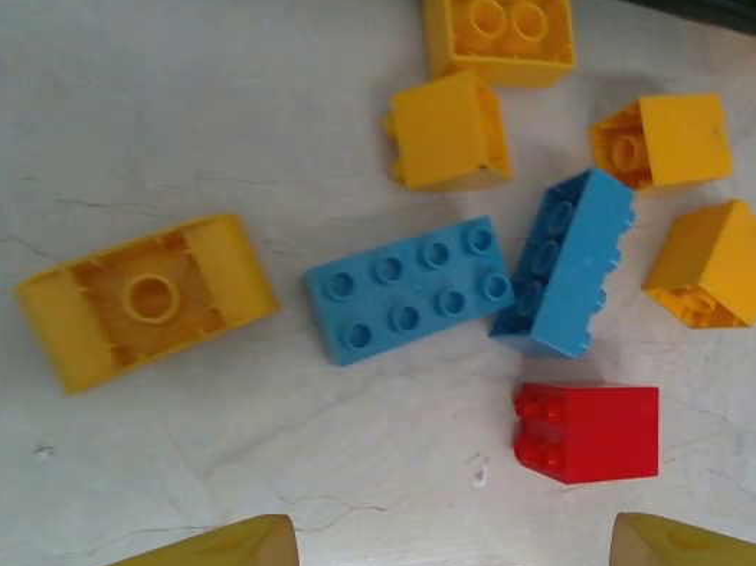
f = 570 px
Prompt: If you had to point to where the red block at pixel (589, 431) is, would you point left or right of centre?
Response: right

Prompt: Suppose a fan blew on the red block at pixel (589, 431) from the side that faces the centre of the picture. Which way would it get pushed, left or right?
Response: right

